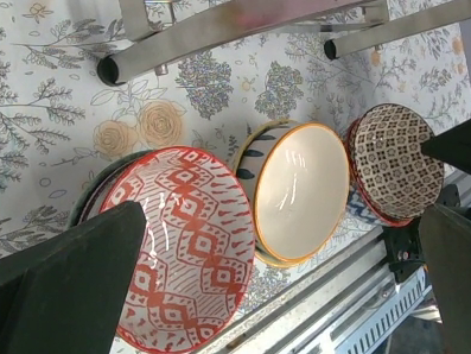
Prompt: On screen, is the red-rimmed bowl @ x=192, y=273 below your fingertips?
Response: yes

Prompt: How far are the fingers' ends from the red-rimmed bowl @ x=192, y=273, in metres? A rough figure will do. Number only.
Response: 0.19

